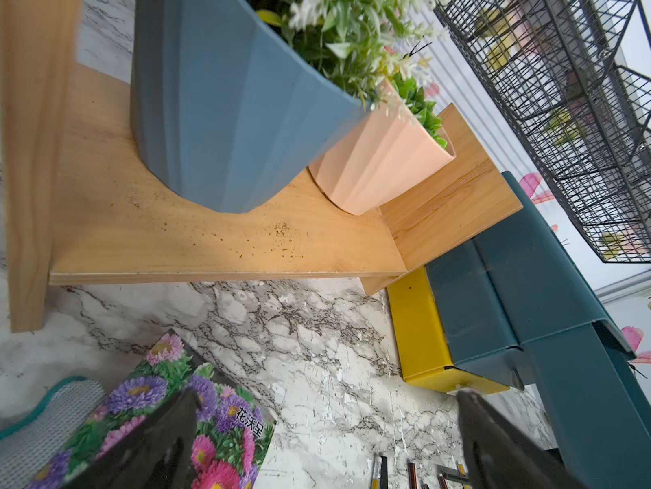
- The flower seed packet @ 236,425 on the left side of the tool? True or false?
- True.
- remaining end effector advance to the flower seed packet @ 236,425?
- 6.2 cm.
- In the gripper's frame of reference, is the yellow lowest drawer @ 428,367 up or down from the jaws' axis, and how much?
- 19.1 cm down.
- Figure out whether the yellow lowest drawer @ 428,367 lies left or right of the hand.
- Right.
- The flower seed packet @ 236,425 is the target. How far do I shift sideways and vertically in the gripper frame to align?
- 6.5 cm left and 10.8 cm down.
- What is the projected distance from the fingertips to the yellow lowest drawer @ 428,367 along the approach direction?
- 18.2 cm.
